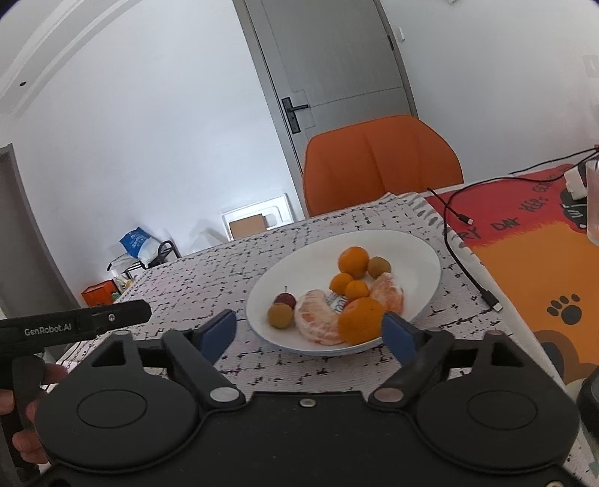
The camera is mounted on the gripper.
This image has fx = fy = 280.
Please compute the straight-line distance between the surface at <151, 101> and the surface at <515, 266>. 2.09 meters
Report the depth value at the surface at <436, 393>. 0.05 meters
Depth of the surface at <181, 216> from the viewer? 1.87 meters
